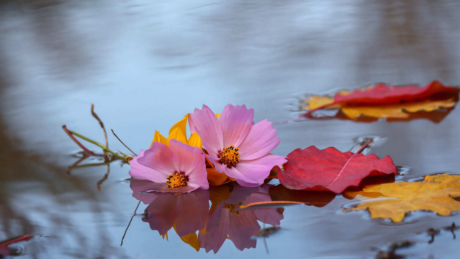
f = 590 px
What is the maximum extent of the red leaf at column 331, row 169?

about 3.2 inches

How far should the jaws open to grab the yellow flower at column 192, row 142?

about 2.2 inches

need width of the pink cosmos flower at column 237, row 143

about 2.7 inches

